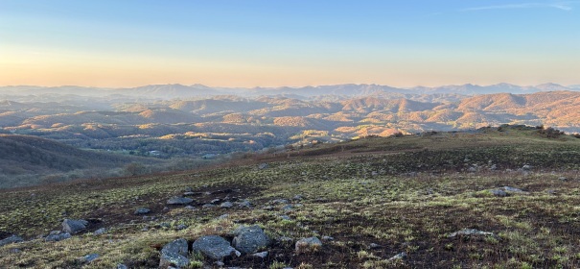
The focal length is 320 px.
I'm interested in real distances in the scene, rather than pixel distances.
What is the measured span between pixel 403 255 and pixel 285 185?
24.4m

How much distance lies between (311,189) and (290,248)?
1883 cm

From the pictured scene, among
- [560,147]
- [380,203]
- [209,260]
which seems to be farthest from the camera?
[560,147]

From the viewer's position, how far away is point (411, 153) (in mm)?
52250

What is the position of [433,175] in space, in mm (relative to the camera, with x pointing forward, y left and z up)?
(35469, -15887, -4501)

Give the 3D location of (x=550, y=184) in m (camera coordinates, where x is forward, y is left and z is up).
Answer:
(24.30, -19.73, -3.81)

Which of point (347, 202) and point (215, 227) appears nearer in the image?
point (215, 227)

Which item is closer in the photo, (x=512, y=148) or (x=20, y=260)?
(x=20, y=260)

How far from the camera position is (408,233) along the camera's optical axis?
14.4 meters

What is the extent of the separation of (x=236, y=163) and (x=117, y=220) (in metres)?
40.7

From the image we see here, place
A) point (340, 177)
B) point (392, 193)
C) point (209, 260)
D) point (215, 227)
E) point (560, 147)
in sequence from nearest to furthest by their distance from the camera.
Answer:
point (209, 260) < point (215, 227) < point (392, 193) < point (340, 177) < point (560, 147)

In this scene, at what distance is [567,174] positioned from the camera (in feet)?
97.6

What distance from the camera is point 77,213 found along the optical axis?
29.9 m

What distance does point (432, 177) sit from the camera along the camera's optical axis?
3375cm

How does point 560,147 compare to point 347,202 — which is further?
point 560,147

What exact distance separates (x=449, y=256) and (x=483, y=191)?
1372 cm

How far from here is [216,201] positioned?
30078 mm

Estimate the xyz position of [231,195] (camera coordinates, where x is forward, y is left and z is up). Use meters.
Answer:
(33.12, 6.03, -6.28)

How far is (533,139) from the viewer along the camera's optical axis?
2422 inches

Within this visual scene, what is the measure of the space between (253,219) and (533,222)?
45.9ft

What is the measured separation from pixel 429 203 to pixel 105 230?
21375 mm

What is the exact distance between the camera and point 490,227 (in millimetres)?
14773

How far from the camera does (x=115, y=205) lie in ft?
107
